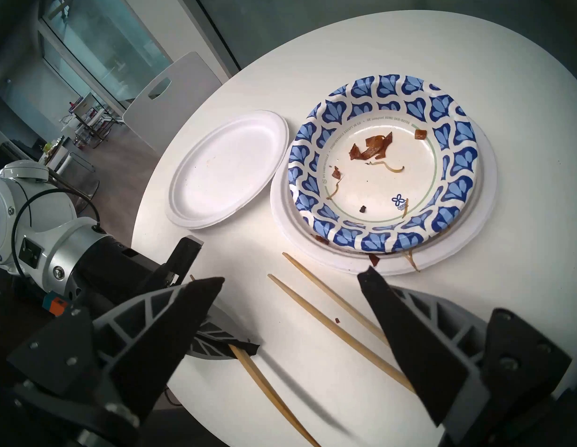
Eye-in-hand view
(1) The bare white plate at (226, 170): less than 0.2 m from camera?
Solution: No.
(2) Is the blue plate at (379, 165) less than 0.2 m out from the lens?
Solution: No.
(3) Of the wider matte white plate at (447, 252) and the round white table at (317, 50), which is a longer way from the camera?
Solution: The round white table.
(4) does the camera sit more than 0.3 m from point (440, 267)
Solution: No.
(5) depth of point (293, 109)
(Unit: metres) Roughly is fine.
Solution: 0.41 m.
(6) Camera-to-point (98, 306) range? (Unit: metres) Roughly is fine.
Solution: 0.14 m.
